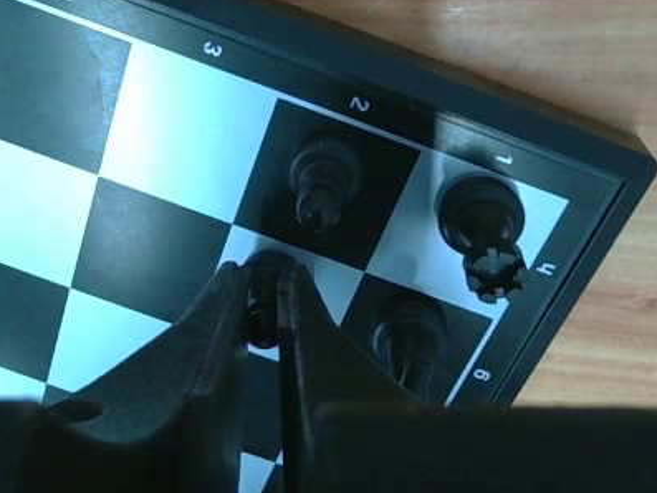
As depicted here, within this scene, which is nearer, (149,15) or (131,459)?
(131,459)

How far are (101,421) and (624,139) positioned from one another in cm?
12.4

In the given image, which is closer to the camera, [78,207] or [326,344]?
[326,344]

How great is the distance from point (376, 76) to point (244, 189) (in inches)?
1.48

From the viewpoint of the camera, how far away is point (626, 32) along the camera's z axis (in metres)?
0.15

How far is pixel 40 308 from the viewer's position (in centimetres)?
17.3

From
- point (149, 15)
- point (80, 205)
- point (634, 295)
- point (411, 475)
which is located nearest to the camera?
point (411, 475)

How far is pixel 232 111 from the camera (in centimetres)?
14.6

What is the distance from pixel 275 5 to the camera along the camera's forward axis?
0.14 metres

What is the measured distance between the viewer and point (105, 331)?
0.17 m

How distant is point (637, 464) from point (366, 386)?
53mm

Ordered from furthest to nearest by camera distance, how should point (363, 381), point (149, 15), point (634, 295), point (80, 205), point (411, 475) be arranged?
point (634, 295) → point (80, 205) → point (149, 15) → point (363, 381) → point (411, 475)

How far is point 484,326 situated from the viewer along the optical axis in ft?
0.55

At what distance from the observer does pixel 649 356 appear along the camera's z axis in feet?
0.62

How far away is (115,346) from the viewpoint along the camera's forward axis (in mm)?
177

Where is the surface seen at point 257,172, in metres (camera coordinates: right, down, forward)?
(-0.015, -0.016, 0.152)

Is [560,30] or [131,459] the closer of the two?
[131,459]

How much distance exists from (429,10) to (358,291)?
0.210 feet

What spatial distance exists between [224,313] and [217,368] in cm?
2.2

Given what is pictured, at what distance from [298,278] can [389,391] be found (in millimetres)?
50

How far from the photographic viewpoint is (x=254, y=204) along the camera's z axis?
6.13 inches

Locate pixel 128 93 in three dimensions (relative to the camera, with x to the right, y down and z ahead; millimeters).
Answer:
(-42, -32, 145)

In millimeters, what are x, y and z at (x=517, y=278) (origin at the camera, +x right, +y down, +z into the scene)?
(34, 6, 130)
